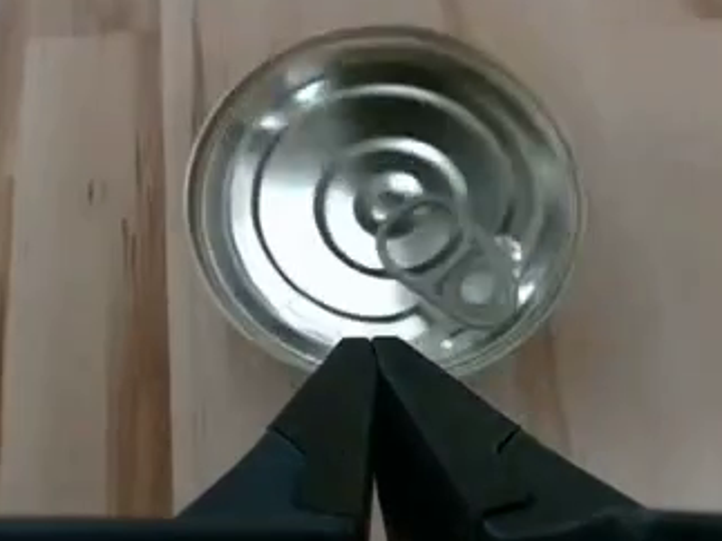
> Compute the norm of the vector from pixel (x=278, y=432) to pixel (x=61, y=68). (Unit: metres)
0.186 m
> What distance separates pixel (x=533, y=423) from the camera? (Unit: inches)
7.3 in
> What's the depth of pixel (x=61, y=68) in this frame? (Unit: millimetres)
217 mm
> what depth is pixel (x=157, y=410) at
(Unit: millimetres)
184 mm
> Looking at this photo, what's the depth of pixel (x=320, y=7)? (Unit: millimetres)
225 mm
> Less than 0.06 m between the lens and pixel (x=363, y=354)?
no
